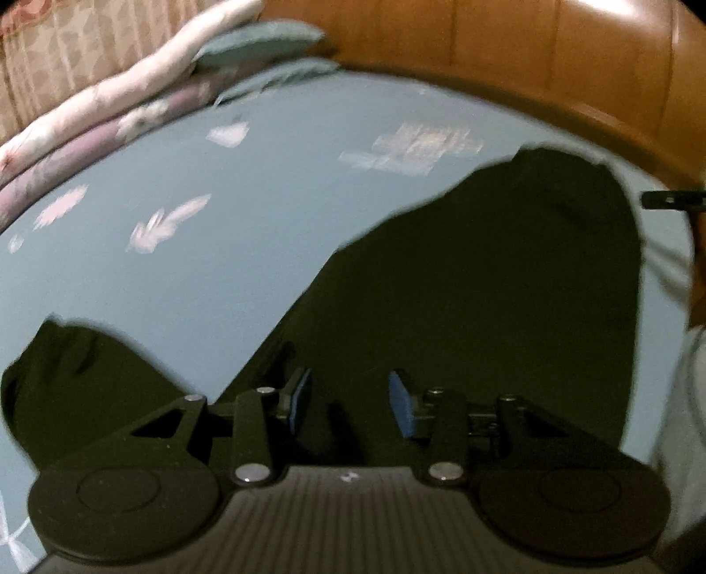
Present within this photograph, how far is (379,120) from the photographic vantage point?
543 millimetres

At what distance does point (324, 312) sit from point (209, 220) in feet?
0.699

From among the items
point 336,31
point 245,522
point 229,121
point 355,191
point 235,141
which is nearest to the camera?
point 245,522

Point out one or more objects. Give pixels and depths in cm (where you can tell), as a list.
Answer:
- blue flowered bedsheet (221,265): 29.7 cm
- light sleeve (680,420)
- black garment (486,287): 24.2 cm

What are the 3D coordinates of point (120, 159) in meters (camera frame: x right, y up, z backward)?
(-0.539, 0.325, -0.580)

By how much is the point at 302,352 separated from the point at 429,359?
3.29 inches

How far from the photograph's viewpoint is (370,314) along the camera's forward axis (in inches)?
9.17

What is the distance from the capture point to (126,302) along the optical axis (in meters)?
0.272

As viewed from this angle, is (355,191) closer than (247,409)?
No

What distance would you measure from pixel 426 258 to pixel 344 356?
0.110 metres

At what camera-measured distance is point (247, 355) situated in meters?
0.228

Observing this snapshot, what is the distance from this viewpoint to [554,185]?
293 millimetres

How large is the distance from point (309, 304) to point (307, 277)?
47mm

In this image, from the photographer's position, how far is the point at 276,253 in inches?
11.92

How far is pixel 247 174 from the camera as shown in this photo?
1.381 feet

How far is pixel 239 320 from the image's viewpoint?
0.251 meters

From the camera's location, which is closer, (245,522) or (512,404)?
(245,522)

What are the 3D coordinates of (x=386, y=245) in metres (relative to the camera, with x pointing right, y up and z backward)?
(0.031, 0.043, -0.271)
